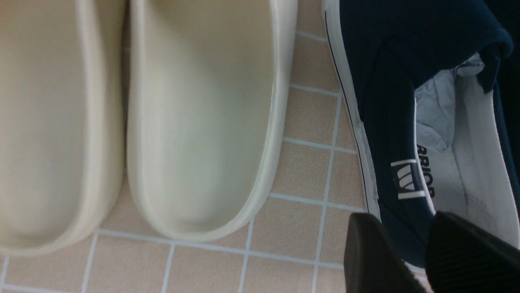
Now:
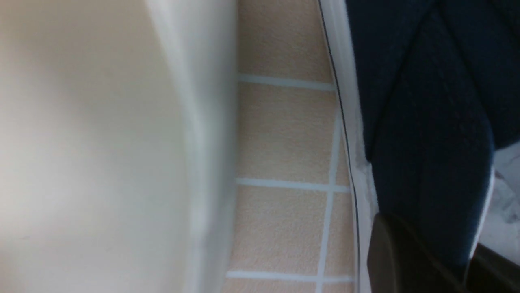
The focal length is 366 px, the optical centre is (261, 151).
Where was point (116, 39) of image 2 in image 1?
[237, 55]
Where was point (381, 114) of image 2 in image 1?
[359, 101]
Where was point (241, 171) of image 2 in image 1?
[284, 133]
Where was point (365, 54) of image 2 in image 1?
[352, 74]
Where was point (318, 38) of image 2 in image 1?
[329, 69]
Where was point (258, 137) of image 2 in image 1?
[295, 116]
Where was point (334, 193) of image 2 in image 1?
[335, 150]
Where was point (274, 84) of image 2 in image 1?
[305, 89]
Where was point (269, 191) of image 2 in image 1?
[298, 146]
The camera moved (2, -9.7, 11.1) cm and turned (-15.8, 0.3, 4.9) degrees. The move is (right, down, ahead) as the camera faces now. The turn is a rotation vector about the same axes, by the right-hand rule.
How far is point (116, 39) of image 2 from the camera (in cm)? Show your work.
Same point in image 1: (237, 55)
Lens distortion: small
With the camera's turn undone = (237, 55) rotated by (15.8, -0.3, -4.9) degrees = (218, -62)
Shift in x = 218 - 116 = 102 px
Pixels from centre = 218 - 261 = -43 px
Depth = (focal length * move right - pixels from centre * move ahead) / shift = (366 * 2 - (-43) * 11.1) / 102 = (732 - (-477.3)) / 102 = 1209.3 / 102 = 11.9 cm
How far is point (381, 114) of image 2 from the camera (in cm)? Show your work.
Same point in image 1: (359, 101)
Lens distortion: small
With the camera's turn undone = (359, 101) rotated by (15.8, -0.3, -4.9) degrees = (356, -18)
Shift in y = -18 - 114 = -132 px
Pixels from centre = -18 - 151 = -169 px
Depth = (focal length * move down - pixels from centre * move ahead) / shift = (366 * (-9.7) - (-169) * 11.1) / (-132) = (-3550.2 - (-1875.9)) / (-132) = -1674.3 / (-132) = 12.7 cm
